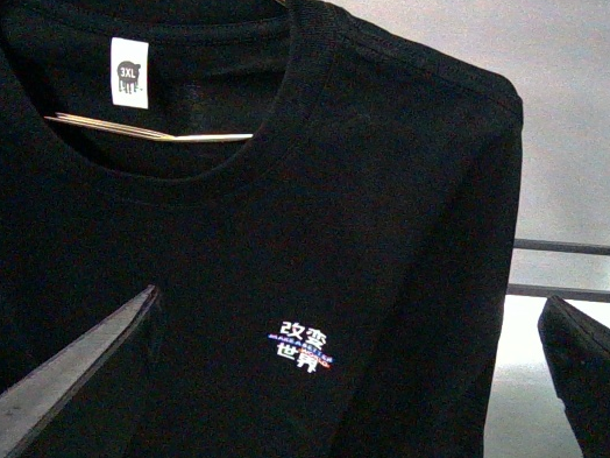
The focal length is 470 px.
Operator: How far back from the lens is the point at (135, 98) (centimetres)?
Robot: 23.6
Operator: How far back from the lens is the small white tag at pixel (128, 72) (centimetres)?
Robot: 23.0
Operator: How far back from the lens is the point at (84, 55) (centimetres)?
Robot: 22.8
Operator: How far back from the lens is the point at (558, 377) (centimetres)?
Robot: 9.5
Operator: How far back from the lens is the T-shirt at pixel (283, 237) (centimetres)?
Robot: 26.7
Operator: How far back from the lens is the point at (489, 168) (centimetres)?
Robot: 24.3
